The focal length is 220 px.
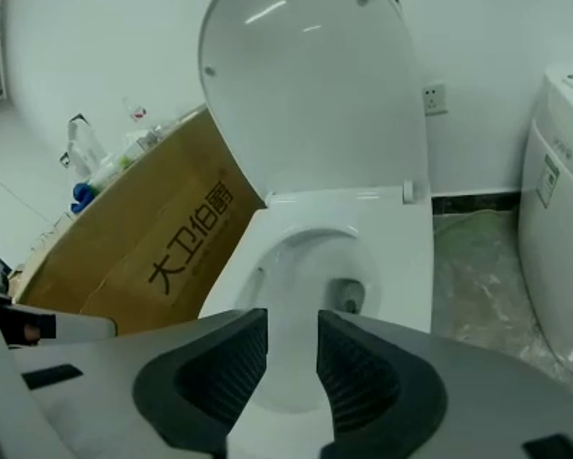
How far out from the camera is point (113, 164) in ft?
1.880

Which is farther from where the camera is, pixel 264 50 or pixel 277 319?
pixel 277 319

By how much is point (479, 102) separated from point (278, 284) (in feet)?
2.285

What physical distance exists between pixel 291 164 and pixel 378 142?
0.167 m

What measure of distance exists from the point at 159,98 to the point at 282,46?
0.793 metres

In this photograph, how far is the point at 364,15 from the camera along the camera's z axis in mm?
180

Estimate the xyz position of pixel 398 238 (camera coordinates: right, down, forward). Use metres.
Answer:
(0.163, 0.016, 0.294)

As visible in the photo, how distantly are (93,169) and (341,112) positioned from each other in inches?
43.30

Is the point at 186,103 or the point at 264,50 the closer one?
the point at 264,50

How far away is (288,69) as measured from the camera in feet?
0.890

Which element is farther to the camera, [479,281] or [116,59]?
[116,59]

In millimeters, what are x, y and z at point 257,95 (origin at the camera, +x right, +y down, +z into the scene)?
(-51, -224, 322)

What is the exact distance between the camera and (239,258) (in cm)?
42.9

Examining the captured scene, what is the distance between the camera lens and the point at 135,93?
768 millimetres

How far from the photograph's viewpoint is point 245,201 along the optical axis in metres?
0.717

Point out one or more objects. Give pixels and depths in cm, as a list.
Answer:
- toilet seat [400,263]: 27.5 cm
- lid [311,76]: 26.6 cm

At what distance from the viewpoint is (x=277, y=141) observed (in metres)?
0.374

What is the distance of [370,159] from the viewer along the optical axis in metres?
0.323
